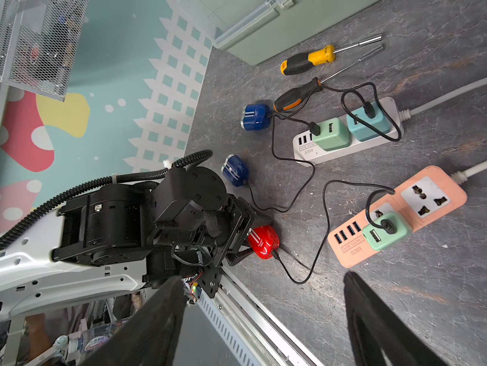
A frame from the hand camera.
### displacement to the mint-green plastic plug adapter at 334,139, fingertip origin, gripper axes
Use inches. Just the number. Count left and down and forward as positive.
-3.8, -0.3, 8.1

### Guess how far the small dark plug at 313,127 is from the lens. Use inches. Just the number.
10.9

### How far to go forward till I'm level with the yellow-handled screwdriver at 299,62 (inches)? Just the number.
14.9

### What translation, sideways and vertical only, points the jaws at the yellow-handled screwdriver at 299,62 (inches)? Just the number. Count left and down as positive.
-2.7, -3.8

### Is the small dark plug at 313,127 positioned to the left or right of the gripper in this frame?
right

